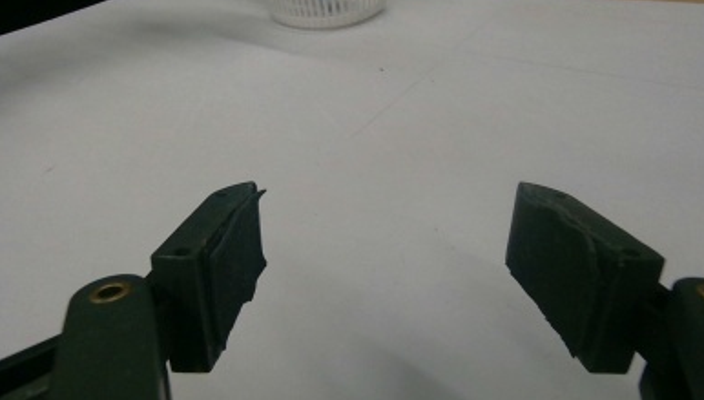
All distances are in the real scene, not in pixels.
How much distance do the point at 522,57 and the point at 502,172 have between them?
0.440 ft

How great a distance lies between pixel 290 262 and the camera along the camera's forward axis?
0.17 m

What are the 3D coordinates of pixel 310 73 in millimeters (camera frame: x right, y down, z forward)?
(-31, -96, 302)

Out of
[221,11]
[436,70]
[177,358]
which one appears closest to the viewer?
[177,358]

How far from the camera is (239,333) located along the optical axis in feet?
0.49

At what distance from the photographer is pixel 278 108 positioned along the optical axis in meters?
0.27

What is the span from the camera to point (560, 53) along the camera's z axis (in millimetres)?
282

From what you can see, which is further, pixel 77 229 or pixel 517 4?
pixel 517 4

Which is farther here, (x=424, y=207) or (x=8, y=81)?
(x=8, y=81)

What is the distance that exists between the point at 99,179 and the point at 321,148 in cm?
13.2

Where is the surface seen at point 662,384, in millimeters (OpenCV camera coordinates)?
(50, 29, 63)

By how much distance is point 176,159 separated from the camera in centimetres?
23.9

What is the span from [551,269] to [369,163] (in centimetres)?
13.9

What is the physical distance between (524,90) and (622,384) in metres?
0.18

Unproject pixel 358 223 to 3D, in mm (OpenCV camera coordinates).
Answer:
(3, 11, 184)

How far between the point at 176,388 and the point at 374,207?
10.8 centimetres

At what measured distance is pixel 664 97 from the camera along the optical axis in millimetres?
230

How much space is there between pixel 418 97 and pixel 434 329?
0.537ft

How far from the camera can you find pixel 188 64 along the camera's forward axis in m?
0.34

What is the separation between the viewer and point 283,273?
167 mm

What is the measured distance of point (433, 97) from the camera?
257 mm

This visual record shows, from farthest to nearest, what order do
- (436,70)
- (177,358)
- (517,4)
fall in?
(517,4) → (436,70) → (177,358)

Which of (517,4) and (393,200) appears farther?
(517,4)
